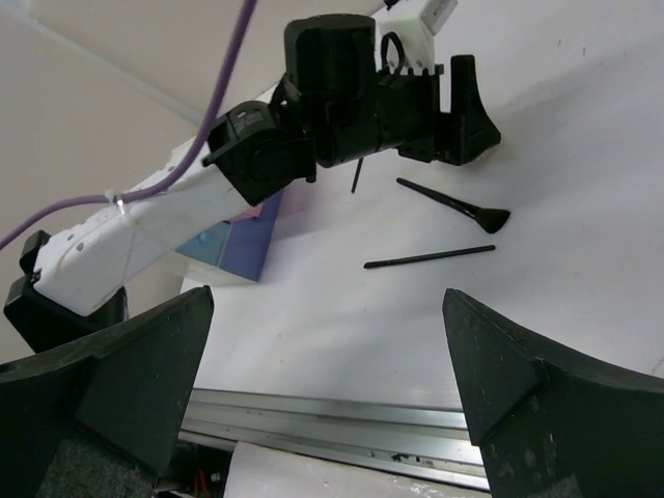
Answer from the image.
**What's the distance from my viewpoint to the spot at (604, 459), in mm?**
61

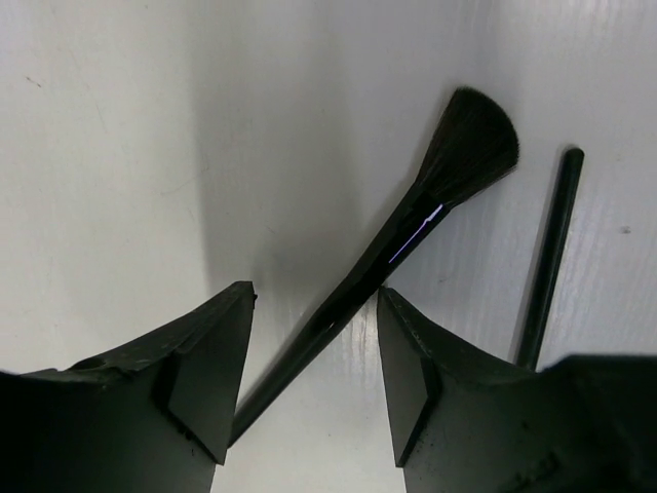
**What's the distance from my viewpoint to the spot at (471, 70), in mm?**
123

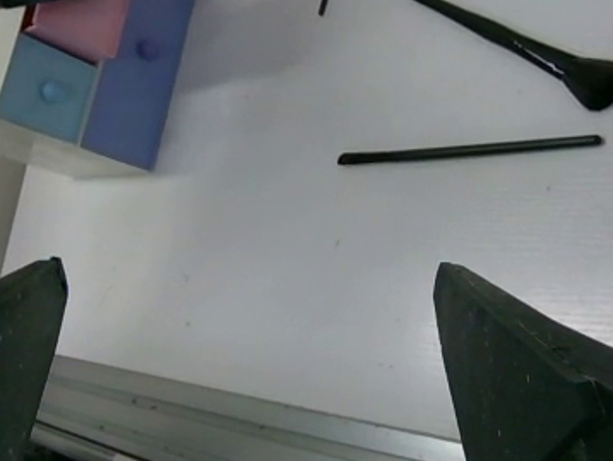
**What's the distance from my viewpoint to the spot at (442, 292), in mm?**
147

